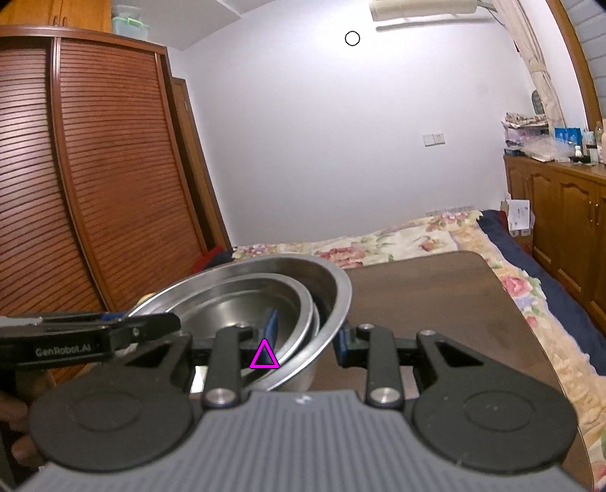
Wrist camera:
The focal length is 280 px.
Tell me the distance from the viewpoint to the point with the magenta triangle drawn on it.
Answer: Approx. 0.3 ft.
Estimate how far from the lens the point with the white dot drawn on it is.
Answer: Approx. 5.6 ft.
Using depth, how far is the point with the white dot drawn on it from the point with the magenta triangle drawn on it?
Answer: Approx. 7.7 ft.
